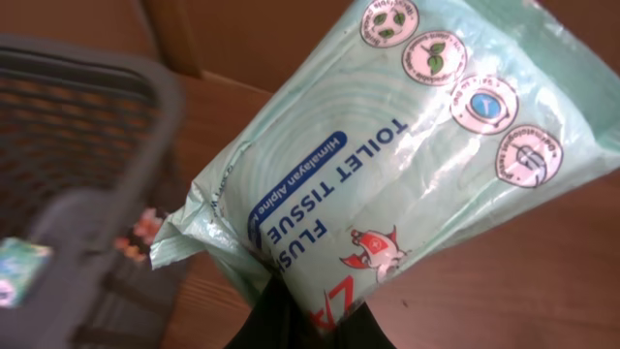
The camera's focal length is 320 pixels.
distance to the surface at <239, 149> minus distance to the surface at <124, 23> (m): -0.540
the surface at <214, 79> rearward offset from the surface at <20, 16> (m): 0.281
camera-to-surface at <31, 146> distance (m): 0.387
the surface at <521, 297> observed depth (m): 0.471
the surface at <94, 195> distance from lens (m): 0.472
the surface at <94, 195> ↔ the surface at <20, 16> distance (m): 0.271
